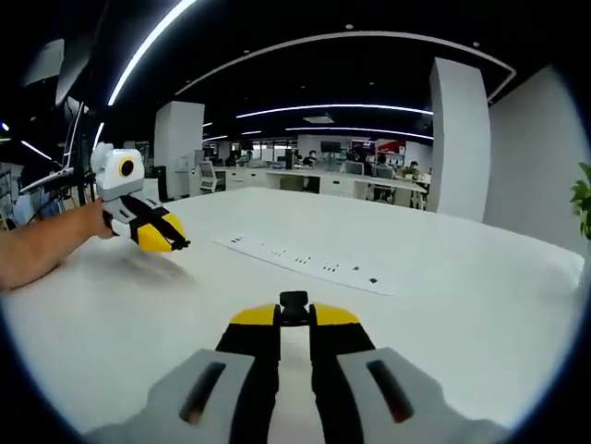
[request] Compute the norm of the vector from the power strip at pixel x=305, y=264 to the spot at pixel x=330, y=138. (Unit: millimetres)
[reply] 5747 millimetres
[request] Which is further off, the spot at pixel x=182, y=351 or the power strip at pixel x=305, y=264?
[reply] the power strip at pixel x=305, y=264
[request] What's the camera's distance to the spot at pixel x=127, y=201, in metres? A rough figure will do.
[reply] 0.21 metres
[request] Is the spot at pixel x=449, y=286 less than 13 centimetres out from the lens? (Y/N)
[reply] N
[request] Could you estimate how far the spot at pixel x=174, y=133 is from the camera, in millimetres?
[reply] 3518 millimetres
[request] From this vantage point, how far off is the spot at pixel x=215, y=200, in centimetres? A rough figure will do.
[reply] 67 centimetres
